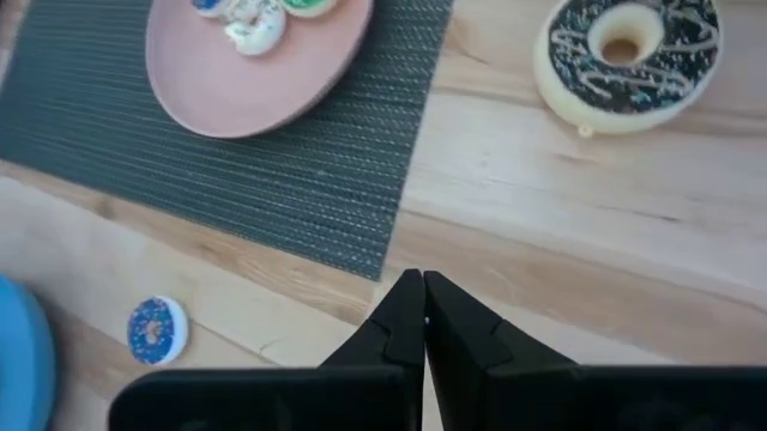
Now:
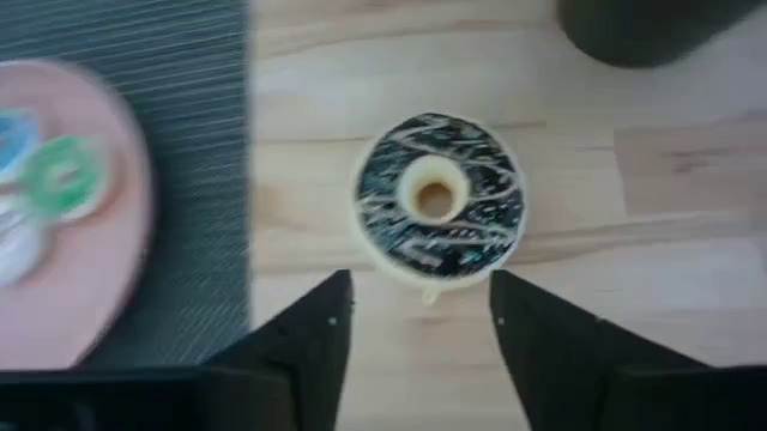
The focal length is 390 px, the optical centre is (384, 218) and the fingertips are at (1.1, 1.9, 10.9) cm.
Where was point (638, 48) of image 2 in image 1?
out of view
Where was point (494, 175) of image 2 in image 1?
[694, 28]
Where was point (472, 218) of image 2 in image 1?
[656, 63]
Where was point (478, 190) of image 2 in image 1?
[672, 39]
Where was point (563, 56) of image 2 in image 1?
out of view
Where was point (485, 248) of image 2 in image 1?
[659, 91]
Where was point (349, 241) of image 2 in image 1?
[522, 78]
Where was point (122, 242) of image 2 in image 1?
[340, 42]
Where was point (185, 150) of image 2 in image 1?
out of view
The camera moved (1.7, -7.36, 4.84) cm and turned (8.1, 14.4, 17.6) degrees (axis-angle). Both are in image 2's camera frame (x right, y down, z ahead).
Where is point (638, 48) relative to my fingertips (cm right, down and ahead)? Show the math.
In image 1: out of view, so can't triangulate
Depth by eye ≈ 18.5 cm
Right of the camera ≈ 12.2 cm
Down from the camera ≈ -8.2 cm
From the fingertips = (right, down, depth) - fingertips = (12.2, -8.2, 18.5) - (1.1, 1.9, 10.9) = (11.1, -10.1, 7.6) cm
Between the fingers? no
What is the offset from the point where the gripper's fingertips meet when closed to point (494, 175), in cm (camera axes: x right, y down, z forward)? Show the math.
In image 1: (694, 28)
Lens distortion: small
Corrected for the turn = (694, 28) rotated by (-8.1, -14.4, -17.6) degrees = (498, 56)
Parallax in y = 56 - 175 = -119 px
Pixels from centre = 56 - 218 = -162 px
Depth = (focal length * move down - pixels from centre * move ahead) / parallax = (390 * (-7.36) - (-162) * 4.84) / (-119) = (-2870.4 - (-784.08)) / (-119) = -2086.32 / (-119) = 17.5 cm
Right of the camera = (x - centre x) * depth / focal length = (494 - 384) * 17.5 / 390 = 4.9 cm
Down from the camera = (y - centre y) * depth / focal length = (175 - 218) * 17.5 / 390 = -1.9 cm
From the fingertips = (right, down, depth) - fingertips = (4.9, -1.9, 17.5) - (1.1, 1.9, 10.9) = (3.8, -3.8, 6.6) cm
Between the fingers? no
